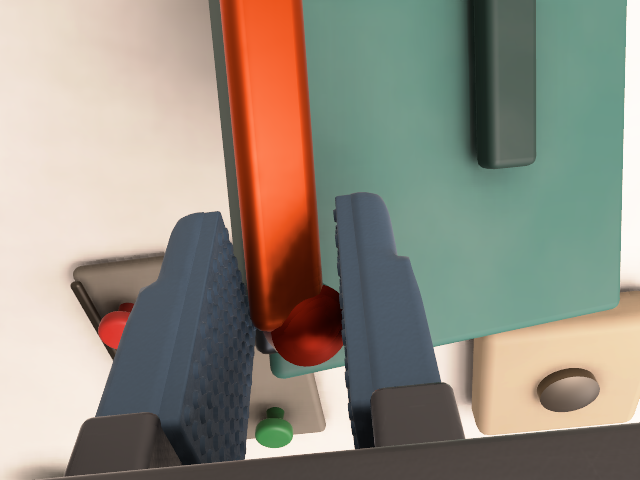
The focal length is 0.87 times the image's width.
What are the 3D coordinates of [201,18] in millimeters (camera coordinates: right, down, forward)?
(-62, -116, 292)

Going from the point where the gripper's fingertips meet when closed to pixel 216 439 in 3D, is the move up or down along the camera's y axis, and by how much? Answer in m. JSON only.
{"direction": "down", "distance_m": 0.028}

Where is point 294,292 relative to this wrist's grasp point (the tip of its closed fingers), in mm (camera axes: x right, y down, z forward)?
(1, 6, -5)

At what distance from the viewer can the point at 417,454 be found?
6.4 cm

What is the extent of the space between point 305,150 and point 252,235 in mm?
22

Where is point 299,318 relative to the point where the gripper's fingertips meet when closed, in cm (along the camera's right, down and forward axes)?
(0.2, 1.2, -0.5)

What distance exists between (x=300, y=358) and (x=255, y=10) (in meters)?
0.077

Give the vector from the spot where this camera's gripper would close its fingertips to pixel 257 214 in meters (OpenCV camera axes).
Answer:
(-0.007, -0.012, -0.010)

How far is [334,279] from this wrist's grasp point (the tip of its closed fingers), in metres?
0.043

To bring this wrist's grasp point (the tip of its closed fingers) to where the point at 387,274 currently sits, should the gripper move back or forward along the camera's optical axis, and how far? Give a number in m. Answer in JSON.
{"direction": "back", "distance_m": 0.035}

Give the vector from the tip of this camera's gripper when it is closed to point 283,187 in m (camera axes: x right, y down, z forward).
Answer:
(-0.001, -0.018, -0.009)

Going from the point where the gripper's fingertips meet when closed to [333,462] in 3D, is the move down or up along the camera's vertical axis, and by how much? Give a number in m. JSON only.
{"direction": "down", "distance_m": 0.019}

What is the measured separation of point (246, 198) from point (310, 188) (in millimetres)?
15

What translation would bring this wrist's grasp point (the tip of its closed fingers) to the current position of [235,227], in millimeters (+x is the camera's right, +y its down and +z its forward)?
(-23, -11, 63)

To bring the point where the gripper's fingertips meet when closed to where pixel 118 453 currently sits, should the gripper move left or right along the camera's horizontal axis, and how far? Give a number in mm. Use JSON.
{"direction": "left", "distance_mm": 20}

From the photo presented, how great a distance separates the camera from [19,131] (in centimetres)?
33.0

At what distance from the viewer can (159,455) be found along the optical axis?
0.257 feet

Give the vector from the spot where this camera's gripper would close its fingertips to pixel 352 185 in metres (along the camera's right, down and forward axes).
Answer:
(0.017, -0.023, 0.039)

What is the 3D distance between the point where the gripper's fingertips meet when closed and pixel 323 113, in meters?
0.055

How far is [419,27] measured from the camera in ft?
0.558
